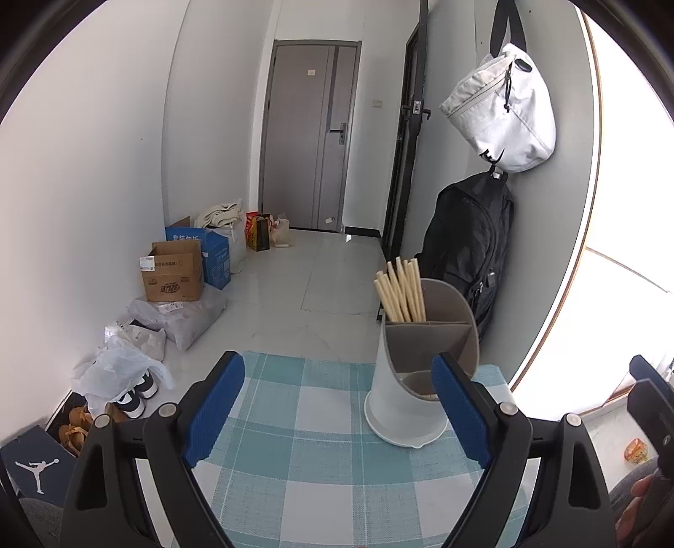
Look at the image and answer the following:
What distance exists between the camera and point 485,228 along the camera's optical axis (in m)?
0.430

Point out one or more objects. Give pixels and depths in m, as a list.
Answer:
- white bag [505,109]: 0.297 m
- utensil holder [415,379]: 0.240 m
- black backpack [467,240]: 0.459 m
- brown box [172,272]: 0.916 m

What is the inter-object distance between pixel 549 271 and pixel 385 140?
7.197 ft

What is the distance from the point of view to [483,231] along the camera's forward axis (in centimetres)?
43.2

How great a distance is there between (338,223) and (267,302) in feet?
4.812

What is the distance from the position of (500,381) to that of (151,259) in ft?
3.887

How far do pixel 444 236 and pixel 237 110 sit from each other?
6.379 ft

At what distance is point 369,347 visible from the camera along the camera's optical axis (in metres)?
1.075

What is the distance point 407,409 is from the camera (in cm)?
23.3

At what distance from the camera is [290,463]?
0.238m

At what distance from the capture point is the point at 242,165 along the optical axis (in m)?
1.994

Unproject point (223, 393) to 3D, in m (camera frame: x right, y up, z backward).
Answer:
(-0.043, -0.040, -0.088)

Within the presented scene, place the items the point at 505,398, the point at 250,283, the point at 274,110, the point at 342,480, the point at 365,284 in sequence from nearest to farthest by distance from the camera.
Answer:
the point at 342,480 → the point at 505,398 → the point at 250,283 → the point at 365,284 → the point at 274,110

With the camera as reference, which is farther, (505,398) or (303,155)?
(303,155)

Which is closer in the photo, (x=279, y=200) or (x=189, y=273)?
(x=189, y=273)

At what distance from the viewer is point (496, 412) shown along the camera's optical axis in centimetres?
6.5

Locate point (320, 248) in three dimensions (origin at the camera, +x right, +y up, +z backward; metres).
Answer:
(-0.125, 0.315, -2.086)

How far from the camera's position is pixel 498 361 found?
0.486 metres
